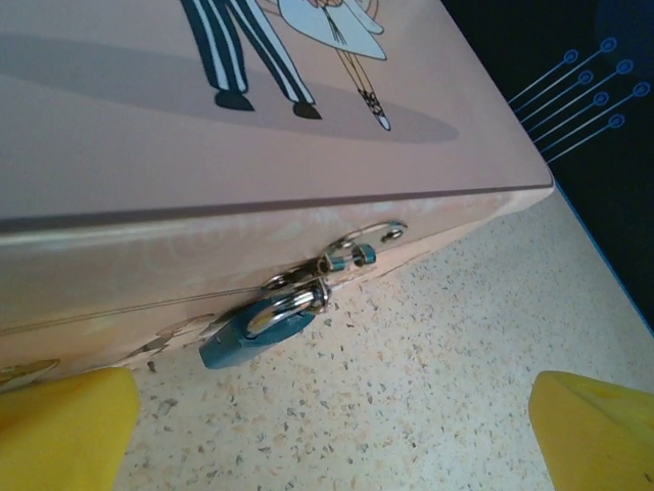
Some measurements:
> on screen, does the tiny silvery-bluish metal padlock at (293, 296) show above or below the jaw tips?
Above.
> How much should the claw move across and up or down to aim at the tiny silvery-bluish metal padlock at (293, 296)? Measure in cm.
0.8 centimeters to the left; 2.4 centimeters up.
